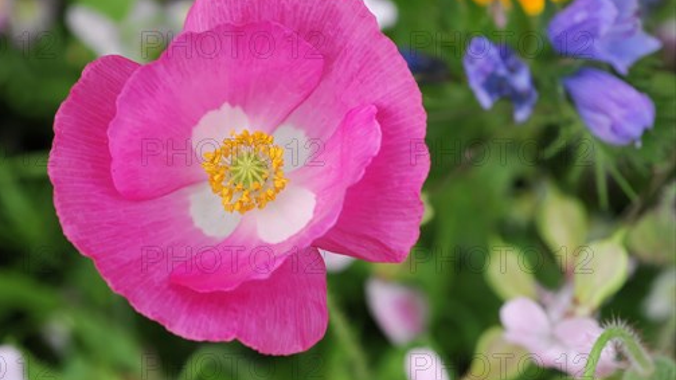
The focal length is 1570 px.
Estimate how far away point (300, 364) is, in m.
0.408
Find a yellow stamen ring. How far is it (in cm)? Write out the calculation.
Pixel: (246, 171)
Opposite edges: (222, 203), (272, 137)
Apparent size = √((272 - 222)² + (203 - 137)²) = 83 px
Actual size ≈ 1.6 cm
Distance = focal length · actual size / apparent size = 1570 · 1.6 / 83 = 30.3 cm
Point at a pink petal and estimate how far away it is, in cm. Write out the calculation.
Pixel: (164, 236)
Opposite edges: (57, 134), (293, 352)
Apparent size = √((293 - 57)² + (352 - 134)²) = 321 px
Actual size ≈ 5.5 cm
Distance = focal length · actual size / apparent size = 1570 · 5.5 / 321 = 26.9 cm
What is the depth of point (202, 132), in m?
0.296
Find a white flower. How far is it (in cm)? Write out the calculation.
Pixel: (554, 337)
Opposite edges: (500, 312), (614, 365)
Apparent size = √((614 - 500)² + (365 - 312)²) = 126 px
Actual size ≈ 2.4 cm
Distance = focal length · actual size / apparent size = 1570 · 2.4 / 126 = 29.9 cm
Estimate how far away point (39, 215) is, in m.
0.431
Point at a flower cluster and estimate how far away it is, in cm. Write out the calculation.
Pixel: (587, 40)
Opposite edges: (475, 94), (655, 38)
Apparent size = √((655 - 475)² + (94 - 38)²) = 189 px
Actual size ≈ 3.6 cm
Distance = focal length · actual size / apparent size = 1570 · 3.6 / 189 = 29.9 cm
